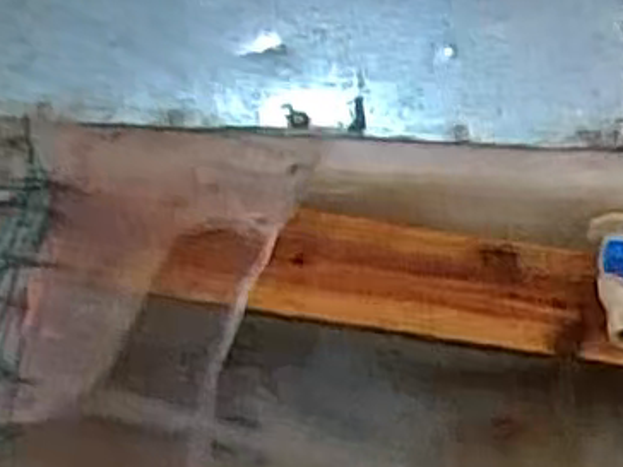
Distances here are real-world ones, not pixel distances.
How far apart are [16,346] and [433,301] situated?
25.6 centimetres

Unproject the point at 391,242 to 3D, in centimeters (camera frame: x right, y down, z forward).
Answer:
(5.4, 0.6, 74.7)

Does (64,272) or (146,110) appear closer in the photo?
(64,272)

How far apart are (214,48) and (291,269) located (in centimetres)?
17.4

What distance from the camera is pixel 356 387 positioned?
798 millimetres

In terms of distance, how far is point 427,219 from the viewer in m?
0.753

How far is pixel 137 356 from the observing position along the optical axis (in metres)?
0.798

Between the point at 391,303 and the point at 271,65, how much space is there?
0.637 ft

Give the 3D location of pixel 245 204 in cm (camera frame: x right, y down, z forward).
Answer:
(-4.3, -1.9, 74.3)

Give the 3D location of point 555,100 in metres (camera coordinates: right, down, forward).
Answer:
(0.170, -0.093, 0.765)

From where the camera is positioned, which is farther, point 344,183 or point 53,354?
point 344,183

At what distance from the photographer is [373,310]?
71.5cm

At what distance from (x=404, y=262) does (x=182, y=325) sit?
16.9cm

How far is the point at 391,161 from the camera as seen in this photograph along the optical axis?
0.763 m

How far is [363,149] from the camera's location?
0.760m

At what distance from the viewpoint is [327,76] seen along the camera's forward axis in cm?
78.6

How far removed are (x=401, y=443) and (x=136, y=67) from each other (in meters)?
0.320

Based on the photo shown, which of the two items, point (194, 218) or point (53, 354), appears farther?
point (194, 218)

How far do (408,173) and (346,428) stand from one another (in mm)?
185

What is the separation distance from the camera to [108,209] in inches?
28.62

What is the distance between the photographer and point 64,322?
682mm
